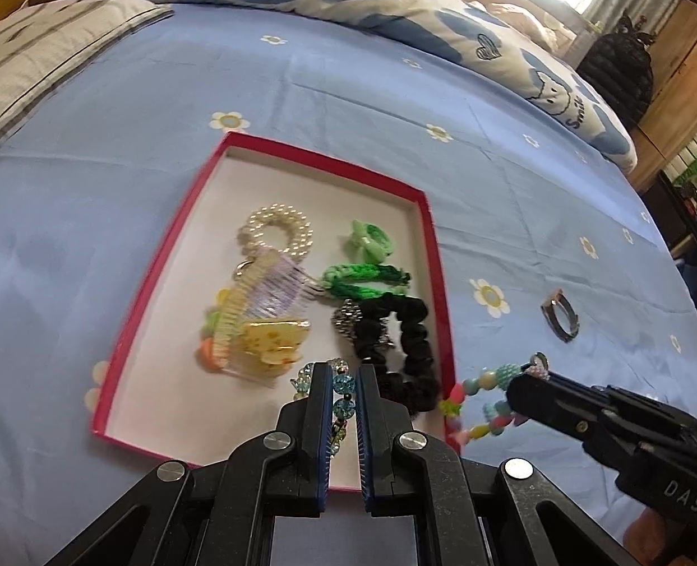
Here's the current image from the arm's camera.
* **nearer the camera, the spot at pixel (337,40) or the spot at pixel (267,426):** The spot at pixel (267,426).
* **estimated depth of the spot at pixel (329,237):** 30.1 centimeters.
* **the spot at pixel (588,342) distance from viewpoint:** 35.8 centimeters.
* **which farther the spot at pixel (488,302) vs the spot at pixel (54,360):** The spot at pixel (488,302).
